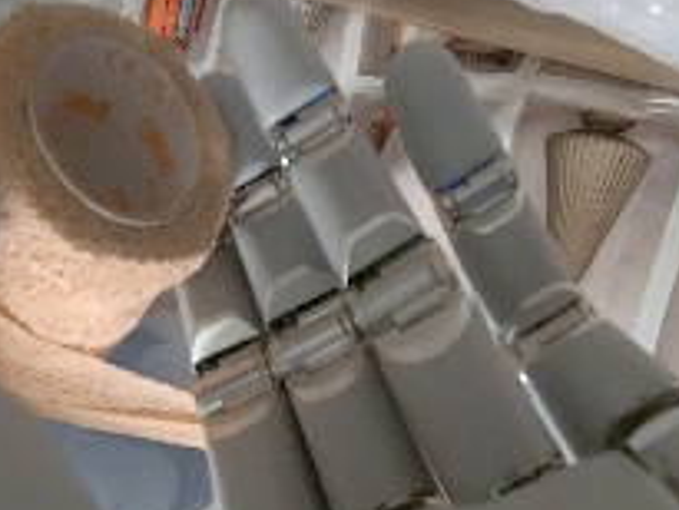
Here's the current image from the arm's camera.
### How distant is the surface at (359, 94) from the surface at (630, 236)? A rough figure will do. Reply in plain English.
approx 294 mm

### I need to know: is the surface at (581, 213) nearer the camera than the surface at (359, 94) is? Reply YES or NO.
YES

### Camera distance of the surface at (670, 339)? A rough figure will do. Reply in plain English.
About 551 mm.

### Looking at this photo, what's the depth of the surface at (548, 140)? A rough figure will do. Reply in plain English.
Roughly 618 mm from the viewpoint.

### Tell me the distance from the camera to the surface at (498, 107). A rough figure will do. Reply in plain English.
It's 646 mm away.

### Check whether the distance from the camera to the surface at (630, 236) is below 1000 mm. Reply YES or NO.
YES

